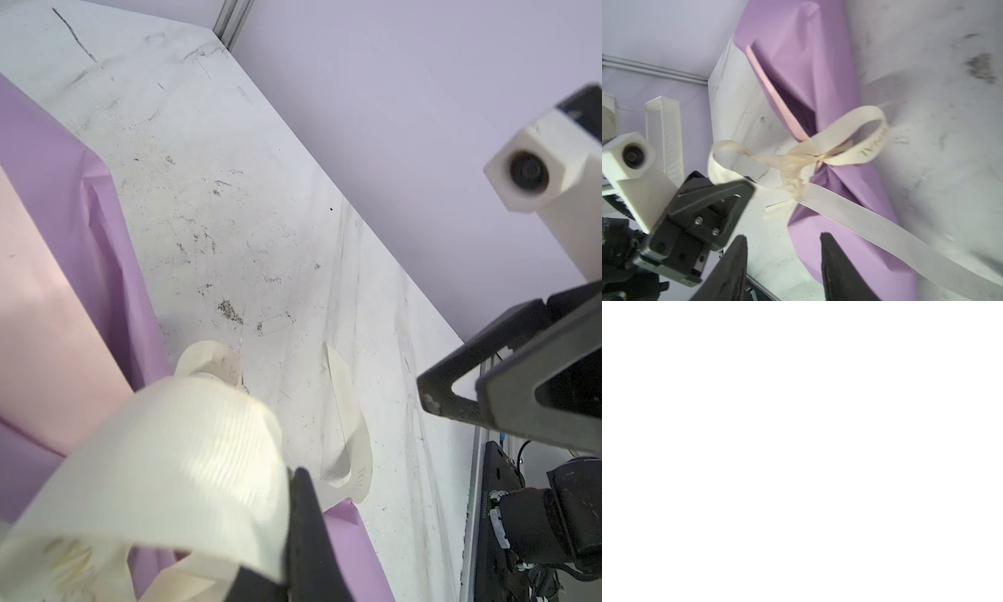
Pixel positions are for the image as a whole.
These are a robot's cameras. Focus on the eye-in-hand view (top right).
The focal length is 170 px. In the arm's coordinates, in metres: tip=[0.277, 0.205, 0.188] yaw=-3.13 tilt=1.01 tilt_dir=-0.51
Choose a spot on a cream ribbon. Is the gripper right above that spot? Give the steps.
Cream ribbon: at (844, 208)
Spot straight below the gripper: (882, 195)
Offset right in the image ≈ -0.023 m
Offset up in the image ≈ -0.012 m
Image right, in the arm's axes = (cos(yaw), sin(yaw)) = (cos(-3.13), sin(-3.13)) = (-1.000, -0.012)
Image up, in the arm's axes = (-sin(yaw), cos(yaw)) = (0.012, -1.000)
Move = offset right * image right + offset up * image up = -0.023 * (-1.000, -0.012) + (-0.012) * (0.012, -1.000) = (0.023, 0.012) m
Goal = tip + move = (0.277, 0.205) + (0.023, 0.012) = (0.300, 0.217) m
Length of the move = sqrt(0.023^2 + 0.012^2) = 0.026 m
Lined up (within 0.02 m)? 0.026 >= 0.02, so no
